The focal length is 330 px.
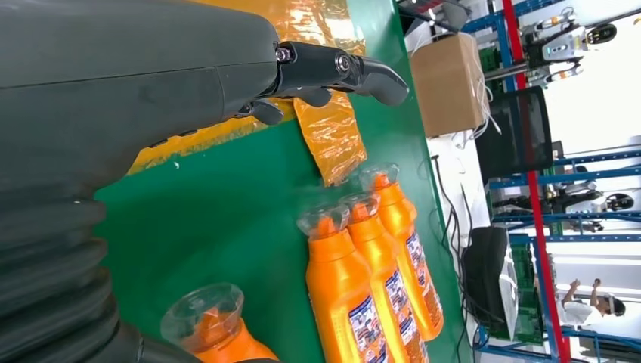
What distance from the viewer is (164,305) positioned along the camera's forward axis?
245mm
